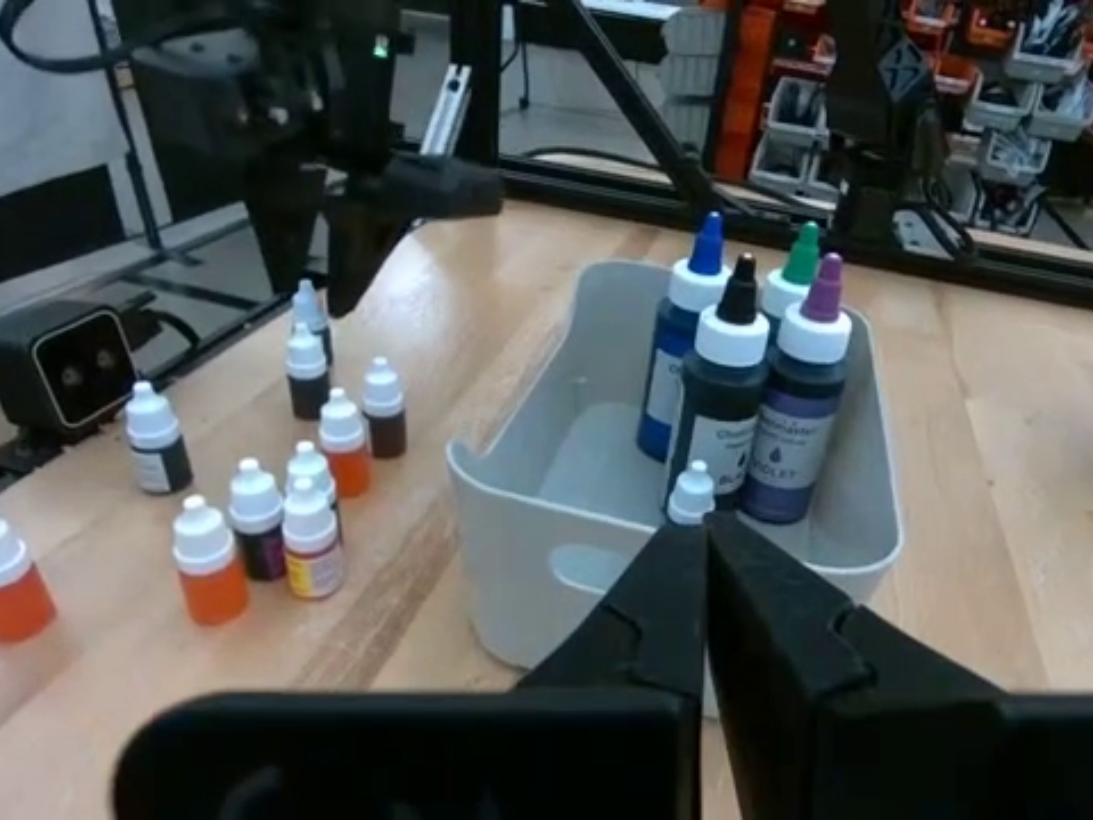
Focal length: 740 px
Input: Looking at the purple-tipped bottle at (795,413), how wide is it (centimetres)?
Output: ~3.0 cm
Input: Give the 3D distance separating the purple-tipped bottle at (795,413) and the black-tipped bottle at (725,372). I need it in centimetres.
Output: ~3.7 cm
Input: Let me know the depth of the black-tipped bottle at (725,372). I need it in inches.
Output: ~11.2 in
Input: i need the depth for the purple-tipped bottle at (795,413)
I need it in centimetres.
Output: ~29.8 cm
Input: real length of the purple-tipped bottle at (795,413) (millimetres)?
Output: ~117 mm
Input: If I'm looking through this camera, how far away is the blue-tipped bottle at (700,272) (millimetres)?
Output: ~316 mm
